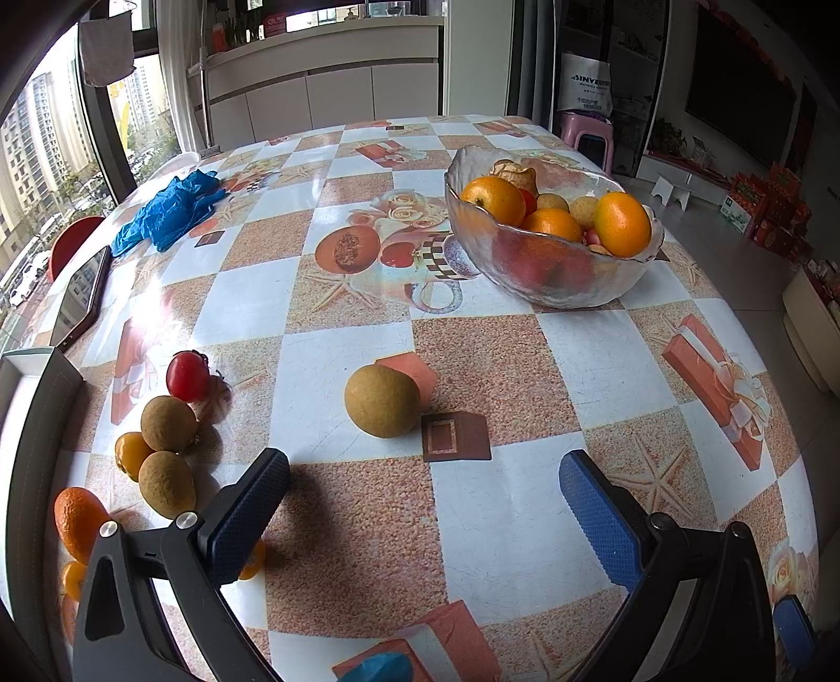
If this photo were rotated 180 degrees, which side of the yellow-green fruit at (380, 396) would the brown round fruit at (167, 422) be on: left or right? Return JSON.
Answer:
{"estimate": "right"}
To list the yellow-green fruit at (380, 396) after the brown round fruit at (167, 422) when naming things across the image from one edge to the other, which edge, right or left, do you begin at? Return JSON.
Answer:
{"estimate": "left"}
